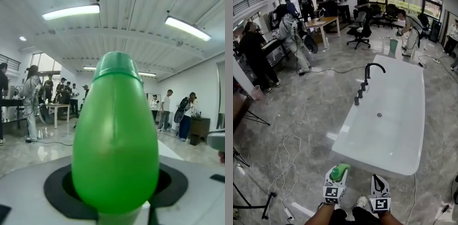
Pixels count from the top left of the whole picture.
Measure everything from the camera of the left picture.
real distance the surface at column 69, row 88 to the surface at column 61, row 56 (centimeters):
162
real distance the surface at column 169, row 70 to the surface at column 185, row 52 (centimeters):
156
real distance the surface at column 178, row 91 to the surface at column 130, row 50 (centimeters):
299
